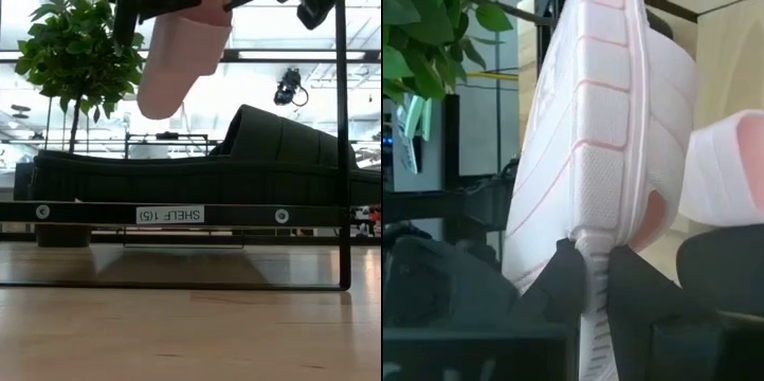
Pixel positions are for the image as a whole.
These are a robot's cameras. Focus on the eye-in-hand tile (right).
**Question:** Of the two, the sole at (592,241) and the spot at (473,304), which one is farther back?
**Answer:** the spot at (473,304)

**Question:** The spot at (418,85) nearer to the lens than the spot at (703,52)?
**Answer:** yes

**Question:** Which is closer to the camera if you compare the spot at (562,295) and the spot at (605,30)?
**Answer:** the spot at (562,295)

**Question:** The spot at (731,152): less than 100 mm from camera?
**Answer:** no

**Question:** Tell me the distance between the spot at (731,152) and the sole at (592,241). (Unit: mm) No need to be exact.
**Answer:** around 237 mm

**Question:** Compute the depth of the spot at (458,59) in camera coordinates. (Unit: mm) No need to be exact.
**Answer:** around 277 mm

